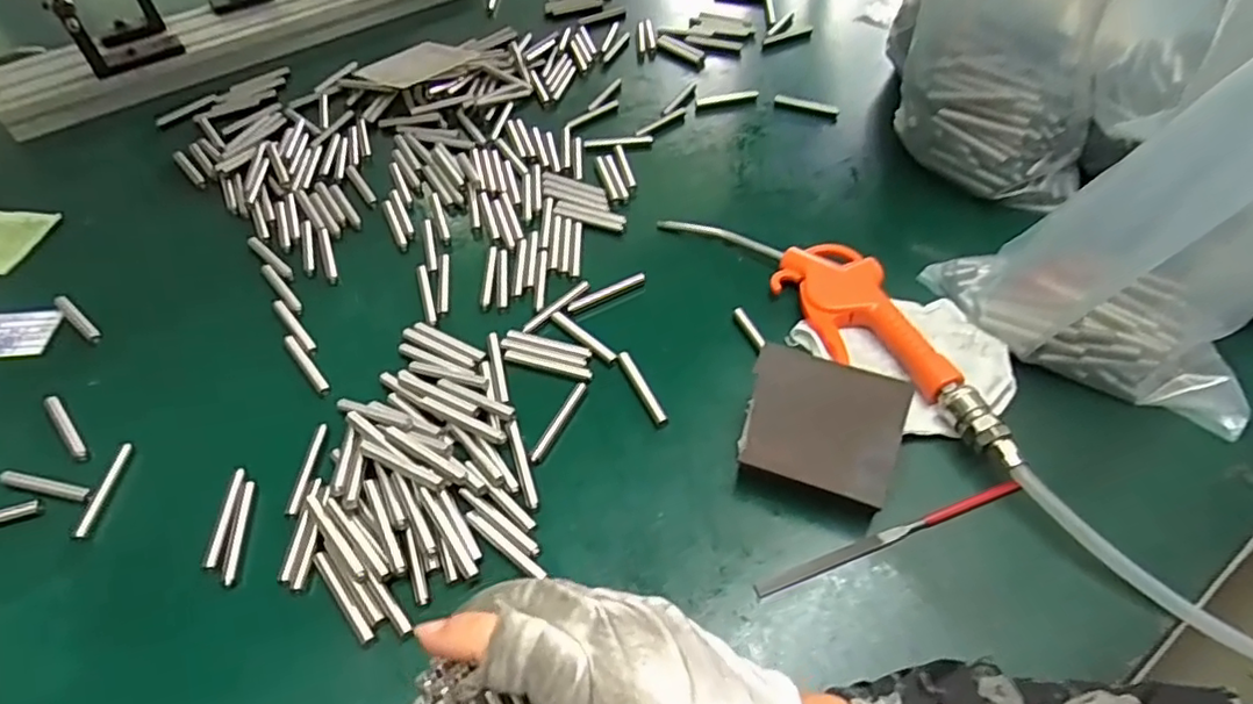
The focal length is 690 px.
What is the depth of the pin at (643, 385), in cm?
41.7
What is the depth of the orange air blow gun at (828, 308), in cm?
44.5
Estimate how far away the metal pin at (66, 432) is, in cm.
41.7
